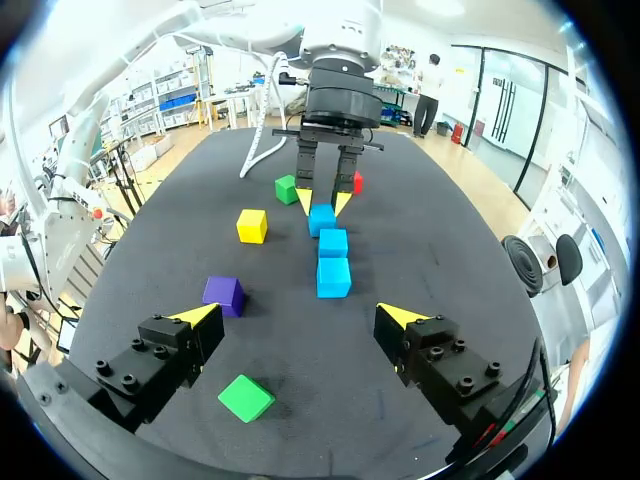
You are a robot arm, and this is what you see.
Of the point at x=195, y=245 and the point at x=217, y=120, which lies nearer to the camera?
the point at x=195, y=245
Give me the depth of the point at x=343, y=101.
around 15.0 cm
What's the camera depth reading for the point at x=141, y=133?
around 334.4 cm
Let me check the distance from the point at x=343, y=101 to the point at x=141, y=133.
around 540.9 cm
